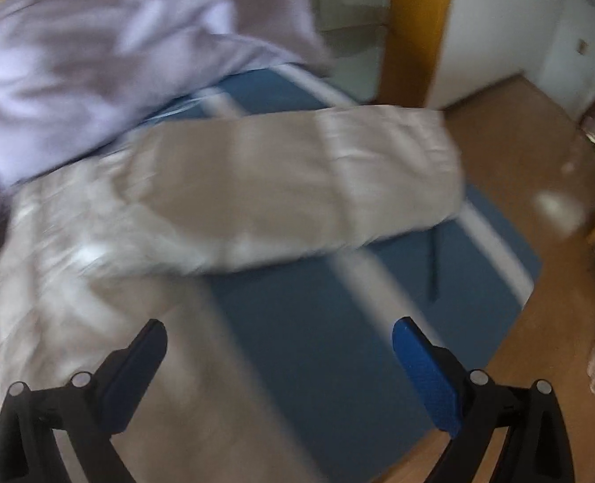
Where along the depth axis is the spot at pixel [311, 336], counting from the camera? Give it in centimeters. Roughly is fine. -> 21 cm.
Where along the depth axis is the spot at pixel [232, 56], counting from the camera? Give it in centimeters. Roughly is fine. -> 34 cm.
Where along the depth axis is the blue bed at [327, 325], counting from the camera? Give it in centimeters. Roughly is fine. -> 21 cm.
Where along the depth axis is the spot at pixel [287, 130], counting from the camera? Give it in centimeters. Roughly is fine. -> 28 cm.
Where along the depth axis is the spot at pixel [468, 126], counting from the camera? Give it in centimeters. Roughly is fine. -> 147 cm.
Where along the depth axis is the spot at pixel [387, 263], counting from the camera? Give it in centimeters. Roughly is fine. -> 23 cm.
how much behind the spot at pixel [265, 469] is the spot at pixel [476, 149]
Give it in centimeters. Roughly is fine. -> 124 cm.
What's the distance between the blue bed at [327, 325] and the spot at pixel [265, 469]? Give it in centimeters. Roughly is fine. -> 12 cm.
